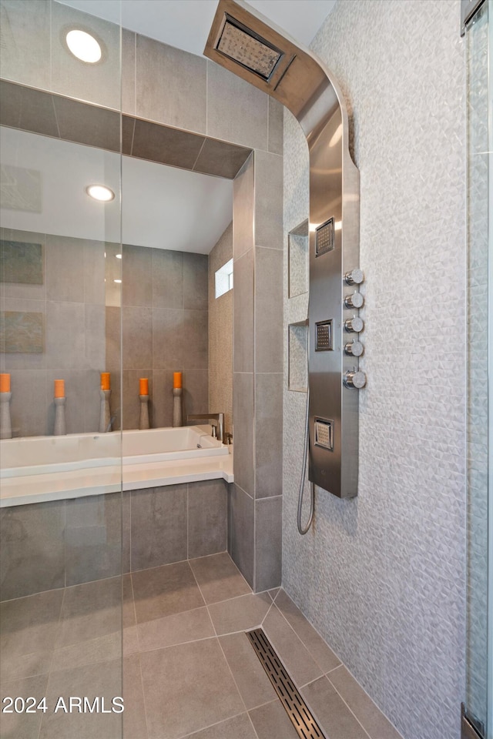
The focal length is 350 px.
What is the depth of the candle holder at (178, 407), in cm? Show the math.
Edges: (177, 388), (177, 427)
Real size: about 38.5 cm
Apparent size = 427 - 388 = 39 px
Distance = focal length * real size / apparent size = 350 * 38.5 / 39 = 345.5 cm
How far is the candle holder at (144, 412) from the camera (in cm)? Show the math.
Edges: (144, 395), (144, 429)
Real size: about 32.4 cm
Apparent size = 429 - 395 = 34 px
Distance = focal length * real size / apparent size = 350 * 32.4 / 34 = 333.5 cm
